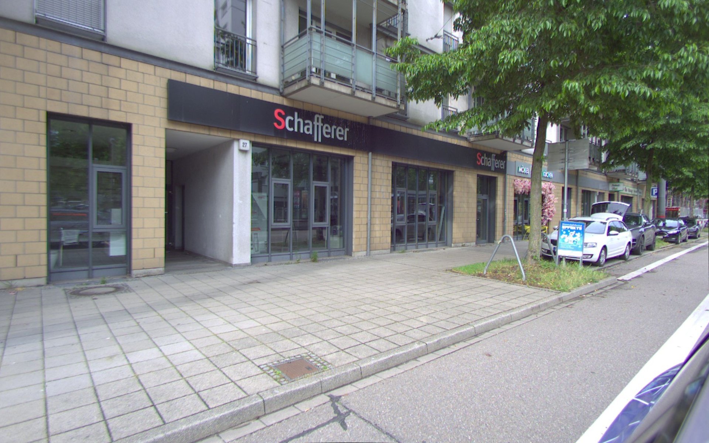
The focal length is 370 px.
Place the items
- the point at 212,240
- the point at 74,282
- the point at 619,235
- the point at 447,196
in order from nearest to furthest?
the point at 74,282 < the point at 212,240 < the point at 619,235 < the point at 447,196

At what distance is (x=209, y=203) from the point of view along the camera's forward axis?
32.8ft

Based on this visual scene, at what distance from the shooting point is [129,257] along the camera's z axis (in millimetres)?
7571

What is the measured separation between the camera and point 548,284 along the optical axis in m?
7.47

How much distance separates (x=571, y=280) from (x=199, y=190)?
9.69 metres

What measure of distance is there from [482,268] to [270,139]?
6.11 metres

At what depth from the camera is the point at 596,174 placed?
83.4 ft

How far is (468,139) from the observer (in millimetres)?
15070

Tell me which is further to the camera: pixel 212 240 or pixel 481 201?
pixel 481 201

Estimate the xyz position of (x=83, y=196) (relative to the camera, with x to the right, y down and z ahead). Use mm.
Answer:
(-5157, -395, 7106)

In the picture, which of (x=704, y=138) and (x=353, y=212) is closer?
(x=353, y=212)

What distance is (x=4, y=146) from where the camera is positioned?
19.9 feet

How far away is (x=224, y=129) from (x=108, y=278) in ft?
12.6

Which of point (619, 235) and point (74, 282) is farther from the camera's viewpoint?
point (619, 235)

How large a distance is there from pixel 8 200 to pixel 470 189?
1402 cm

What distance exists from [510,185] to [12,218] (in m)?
17.4

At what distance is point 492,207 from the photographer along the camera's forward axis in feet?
55.8

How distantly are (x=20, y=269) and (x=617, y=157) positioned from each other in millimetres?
26706

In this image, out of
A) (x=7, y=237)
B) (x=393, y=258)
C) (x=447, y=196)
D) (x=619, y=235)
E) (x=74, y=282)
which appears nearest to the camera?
(x=7, y=237)

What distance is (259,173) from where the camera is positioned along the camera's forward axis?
1825 centimetres

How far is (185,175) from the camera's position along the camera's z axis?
11.5 m

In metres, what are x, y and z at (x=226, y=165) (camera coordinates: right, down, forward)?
(-3.04, -1.24, 9.03)

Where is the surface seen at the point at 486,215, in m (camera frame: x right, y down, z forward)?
(6.50, -0.09, 17.36)
